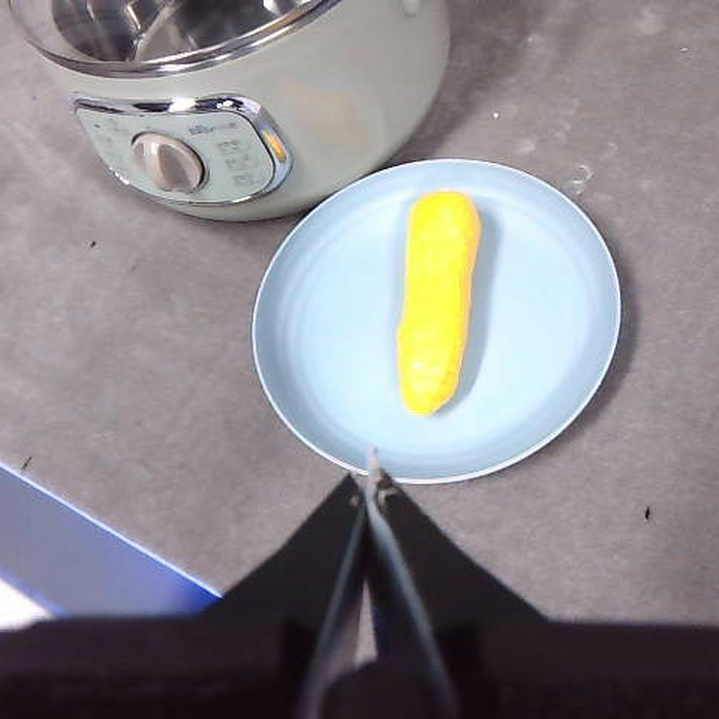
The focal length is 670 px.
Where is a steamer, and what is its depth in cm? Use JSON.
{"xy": [313, 107], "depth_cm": 36.1}
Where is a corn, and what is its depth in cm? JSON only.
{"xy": [438, 298], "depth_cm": 35.6}
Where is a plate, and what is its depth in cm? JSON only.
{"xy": [313, 315], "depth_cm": 40.5}
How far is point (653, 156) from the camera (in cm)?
40.9
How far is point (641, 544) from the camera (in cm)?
31.6
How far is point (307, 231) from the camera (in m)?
0.414
